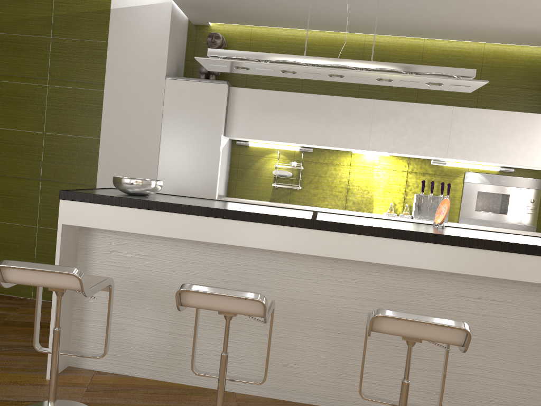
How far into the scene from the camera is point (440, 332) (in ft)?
6.29

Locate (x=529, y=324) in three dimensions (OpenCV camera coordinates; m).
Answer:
(1.47, 0.69, 2.66)

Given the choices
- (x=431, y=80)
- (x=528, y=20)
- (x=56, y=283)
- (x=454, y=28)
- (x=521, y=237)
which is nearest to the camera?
(x=56, y=283)

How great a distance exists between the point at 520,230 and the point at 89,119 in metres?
3.91

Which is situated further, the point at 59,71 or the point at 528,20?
the point at 59,71

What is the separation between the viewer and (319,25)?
4054mm

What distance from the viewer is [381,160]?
4.28 m

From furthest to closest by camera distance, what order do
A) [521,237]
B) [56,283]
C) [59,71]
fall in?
[59,71] → [521,237] → [56,283]

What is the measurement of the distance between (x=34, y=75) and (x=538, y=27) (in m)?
4.15

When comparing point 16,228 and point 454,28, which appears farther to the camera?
point 16,228

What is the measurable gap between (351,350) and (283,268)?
632 millimetres

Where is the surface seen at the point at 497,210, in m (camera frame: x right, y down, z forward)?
(2.03, 0.06, 4.17)

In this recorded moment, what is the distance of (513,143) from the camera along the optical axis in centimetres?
383

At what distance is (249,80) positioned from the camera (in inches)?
172

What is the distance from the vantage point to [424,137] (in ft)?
12.8

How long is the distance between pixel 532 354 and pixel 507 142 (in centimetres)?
184

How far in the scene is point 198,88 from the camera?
396cm

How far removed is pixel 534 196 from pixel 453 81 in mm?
2060

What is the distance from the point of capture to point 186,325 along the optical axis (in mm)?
2892

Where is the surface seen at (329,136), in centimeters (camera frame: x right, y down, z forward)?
(50, -56, 399)

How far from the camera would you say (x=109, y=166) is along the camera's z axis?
4.08 metres

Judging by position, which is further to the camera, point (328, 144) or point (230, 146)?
point (230, 146)

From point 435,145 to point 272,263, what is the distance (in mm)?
1928
